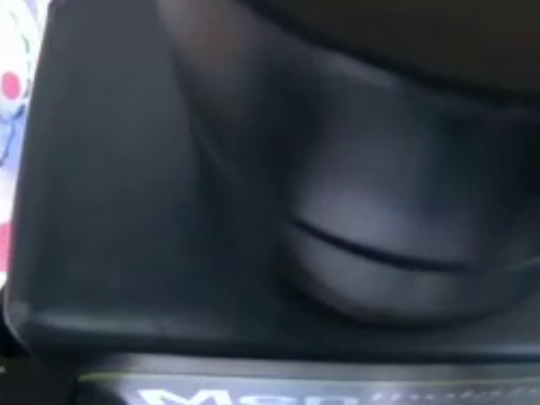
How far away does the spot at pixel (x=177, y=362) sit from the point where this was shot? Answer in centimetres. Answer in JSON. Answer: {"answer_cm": 7.6}
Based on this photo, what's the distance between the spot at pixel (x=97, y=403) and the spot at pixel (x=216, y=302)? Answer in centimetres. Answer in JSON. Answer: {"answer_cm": 2.7}
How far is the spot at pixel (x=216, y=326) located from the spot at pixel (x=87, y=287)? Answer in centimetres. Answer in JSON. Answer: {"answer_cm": 1.3}
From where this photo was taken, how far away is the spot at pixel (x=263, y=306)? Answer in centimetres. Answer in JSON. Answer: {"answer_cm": 7.0}
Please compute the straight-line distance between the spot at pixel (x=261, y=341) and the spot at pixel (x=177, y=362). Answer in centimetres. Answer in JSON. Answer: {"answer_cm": 1.1}
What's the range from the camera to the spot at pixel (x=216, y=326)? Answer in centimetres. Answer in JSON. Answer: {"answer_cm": 7.0}
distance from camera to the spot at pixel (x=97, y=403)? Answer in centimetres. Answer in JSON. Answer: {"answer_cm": 8.7}
